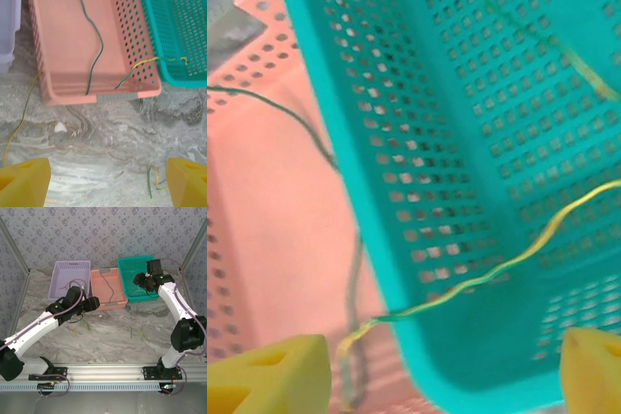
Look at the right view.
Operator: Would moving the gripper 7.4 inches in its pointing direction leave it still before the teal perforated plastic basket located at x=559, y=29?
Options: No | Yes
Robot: Yes
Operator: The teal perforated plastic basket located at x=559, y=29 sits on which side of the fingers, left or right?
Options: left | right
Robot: right
